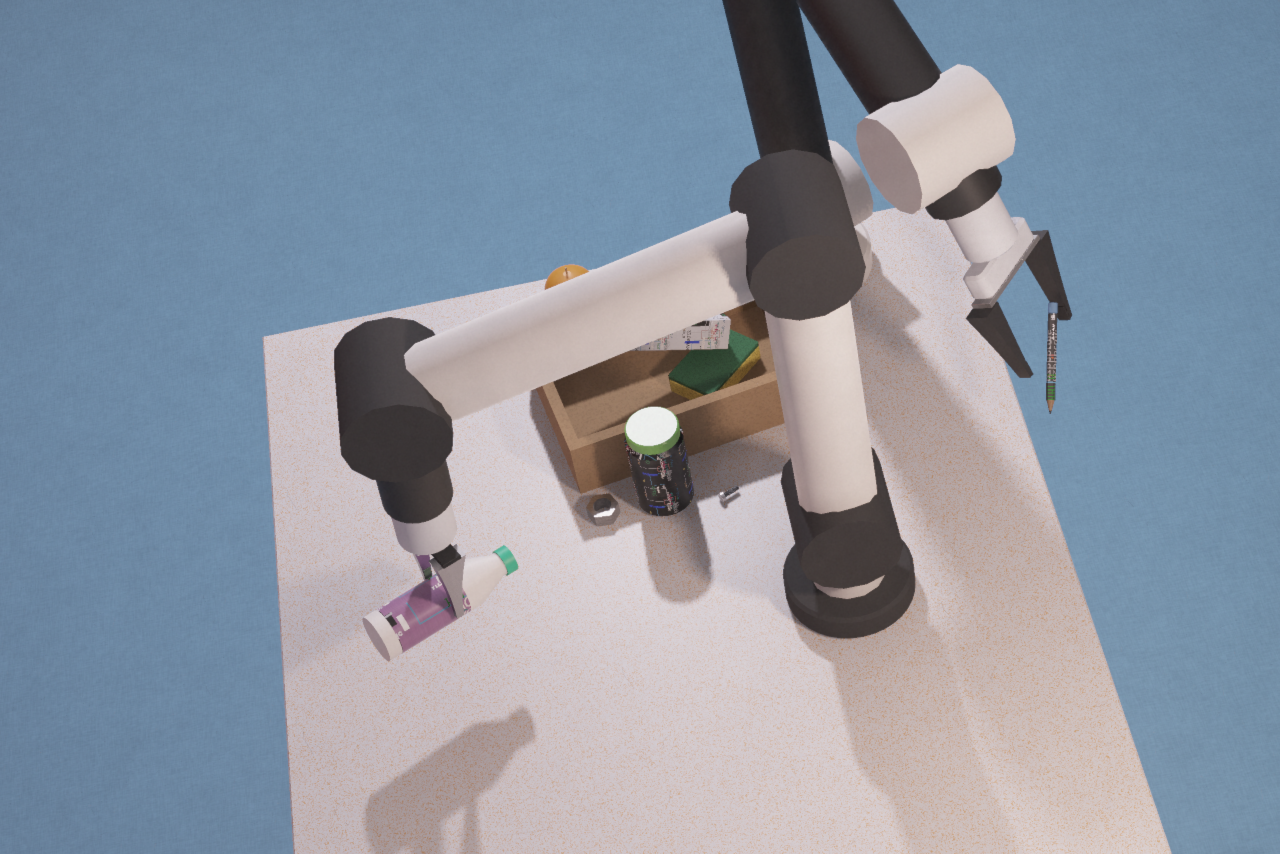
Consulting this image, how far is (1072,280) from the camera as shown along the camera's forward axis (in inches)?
163.36

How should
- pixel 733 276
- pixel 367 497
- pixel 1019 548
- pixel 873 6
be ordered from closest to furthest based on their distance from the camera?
pixel 733 276
pixel 873 6
pixel 1019 548
pixel 367 497

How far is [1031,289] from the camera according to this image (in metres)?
4.149

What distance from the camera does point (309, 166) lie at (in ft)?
15.116

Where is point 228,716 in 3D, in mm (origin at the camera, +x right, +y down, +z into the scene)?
(-621, 437, 3798)

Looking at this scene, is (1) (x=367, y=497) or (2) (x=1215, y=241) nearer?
(1) (x=367, y=497)

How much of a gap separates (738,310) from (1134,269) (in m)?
1.340

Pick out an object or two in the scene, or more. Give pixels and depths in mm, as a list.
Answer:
- nut (603, 503): 2836 mm
- bottle (434, 604): 2604 mm

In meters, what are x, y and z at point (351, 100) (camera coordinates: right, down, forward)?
(-0.541, -0.612, 4.715)

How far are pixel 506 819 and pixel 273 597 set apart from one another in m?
1.432

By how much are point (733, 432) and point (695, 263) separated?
59.4 centimetres

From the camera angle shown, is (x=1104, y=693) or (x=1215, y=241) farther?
(x=1215, y=241)

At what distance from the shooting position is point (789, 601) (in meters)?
2.694

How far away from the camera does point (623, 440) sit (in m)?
2.821

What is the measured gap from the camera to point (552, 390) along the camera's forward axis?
9.416ft

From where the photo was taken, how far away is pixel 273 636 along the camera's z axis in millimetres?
3888

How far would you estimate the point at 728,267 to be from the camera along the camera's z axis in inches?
90.33

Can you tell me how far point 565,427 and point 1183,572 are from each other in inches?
50.42
